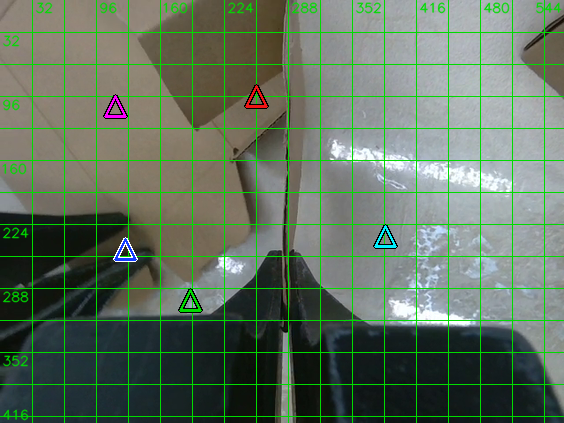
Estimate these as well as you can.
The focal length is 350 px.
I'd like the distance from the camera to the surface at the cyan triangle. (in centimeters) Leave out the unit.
20.0
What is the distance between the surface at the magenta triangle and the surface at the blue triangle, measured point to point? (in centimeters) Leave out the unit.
9.4
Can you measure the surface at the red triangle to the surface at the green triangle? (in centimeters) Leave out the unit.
13.4
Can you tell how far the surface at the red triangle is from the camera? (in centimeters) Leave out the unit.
20.3
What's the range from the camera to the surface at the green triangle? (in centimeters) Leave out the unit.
22.5
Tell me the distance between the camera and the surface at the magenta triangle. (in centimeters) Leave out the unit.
22.0
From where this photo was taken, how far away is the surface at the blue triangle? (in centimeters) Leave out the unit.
23.3
